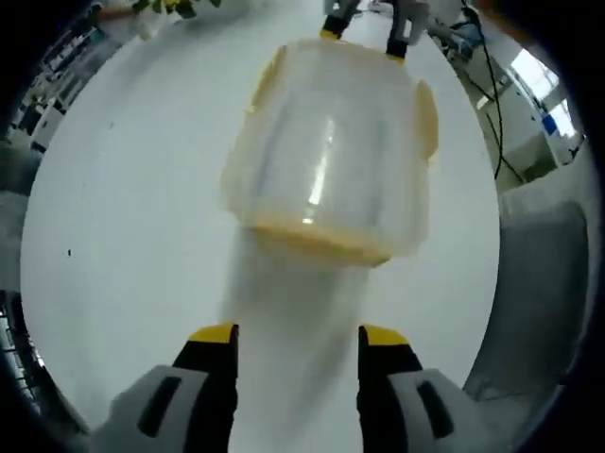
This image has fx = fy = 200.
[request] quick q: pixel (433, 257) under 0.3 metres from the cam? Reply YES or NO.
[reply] YES
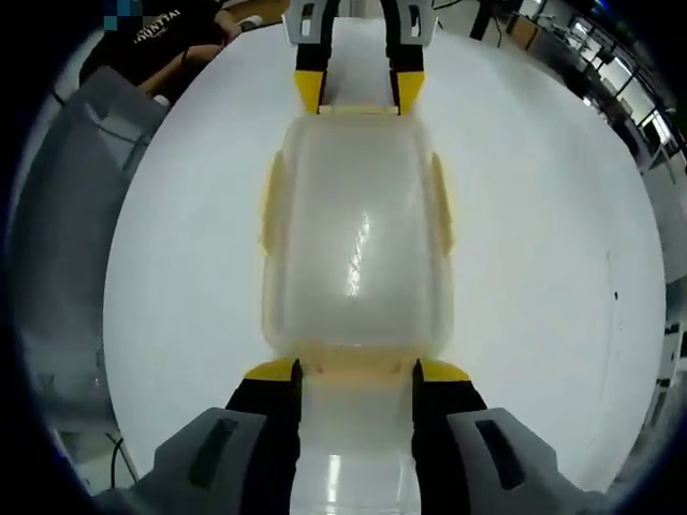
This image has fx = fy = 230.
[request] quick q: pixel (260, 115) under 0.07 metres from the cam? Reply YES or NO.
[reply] NO
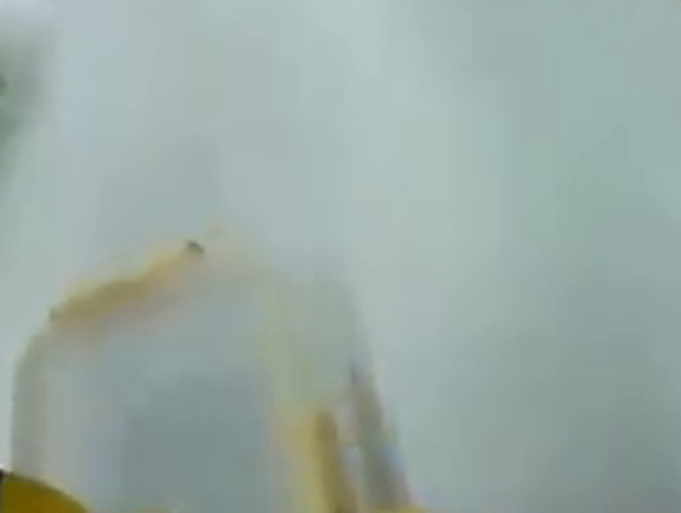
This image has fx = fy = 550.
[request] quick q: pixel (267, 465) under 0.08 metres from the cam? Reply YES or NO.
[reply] NO
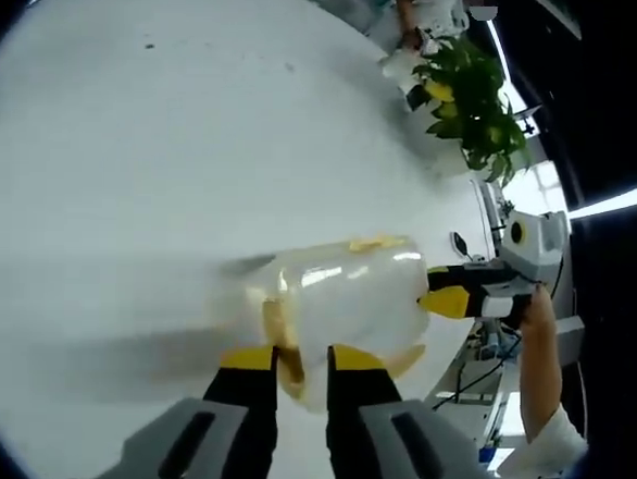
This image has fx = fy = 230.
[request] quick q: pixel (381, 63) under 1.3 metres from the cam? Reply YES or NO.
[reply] YES
